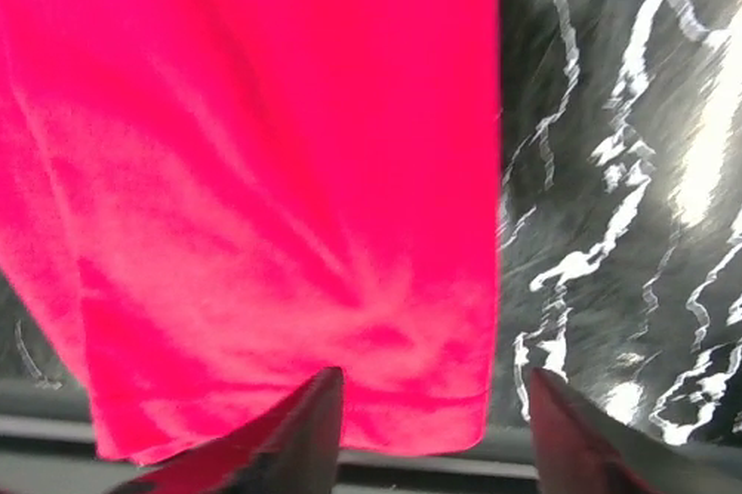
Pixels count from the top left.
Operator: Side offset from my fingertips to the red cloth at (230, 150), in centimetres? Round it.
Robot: left: 6 centimetres
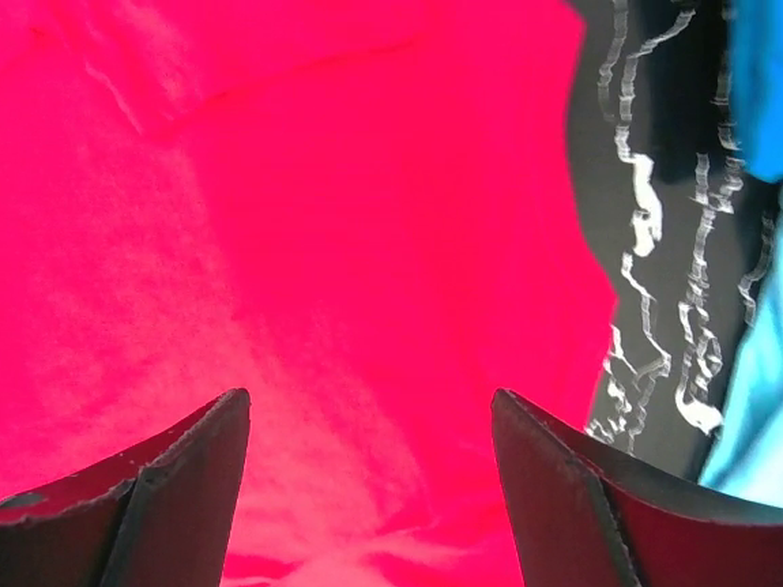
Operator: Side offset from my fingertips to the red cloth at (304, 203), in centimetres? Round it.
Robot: left: 3 centimetres
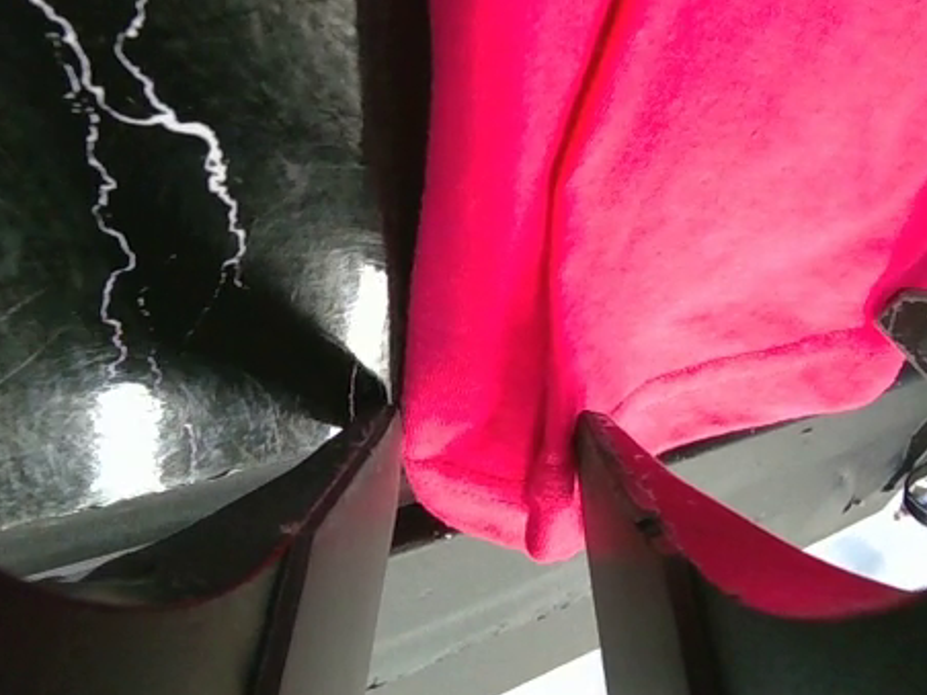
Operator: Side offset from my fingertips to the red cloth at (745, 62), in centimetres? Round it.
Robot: right: 4 centimetres
